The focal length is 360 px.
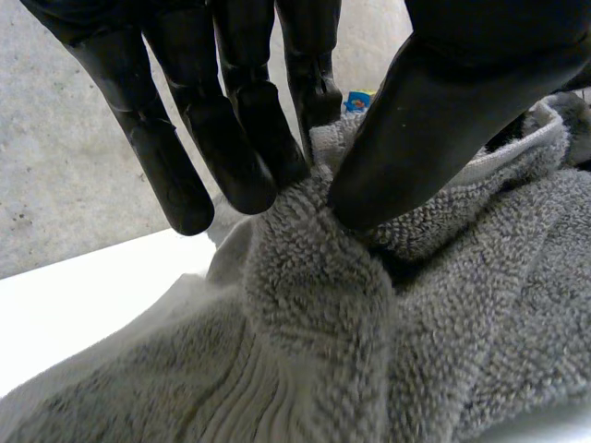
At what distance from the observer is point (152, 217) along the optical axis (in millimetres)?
673

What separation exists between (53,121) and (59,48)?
0.375ft

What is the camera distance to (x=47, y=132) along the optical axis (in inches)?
20.85

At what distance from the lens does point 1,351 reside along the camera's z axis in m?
0.252

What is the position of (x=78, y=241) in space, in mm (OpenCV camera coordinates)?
(-340, 26, 561)

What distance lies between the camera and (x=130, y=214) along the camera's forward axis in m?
0.637

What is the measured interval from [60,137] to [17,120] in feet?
0.184

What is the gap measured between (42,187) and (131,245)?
148mm

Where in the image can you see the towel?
[313,277]

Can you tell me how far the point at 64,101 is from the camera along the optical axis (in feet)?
1.803

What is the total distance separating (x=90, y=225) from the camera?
0.579 metres

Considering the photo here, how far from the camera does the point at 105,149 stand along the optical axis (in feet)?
1.975

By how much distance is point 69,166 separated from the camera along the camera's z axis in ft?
1.816

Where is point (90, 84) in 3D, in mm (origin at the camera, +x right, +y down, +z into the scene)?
(-334, -227, 582)

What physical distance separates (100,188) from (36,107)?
14.3 centimetres
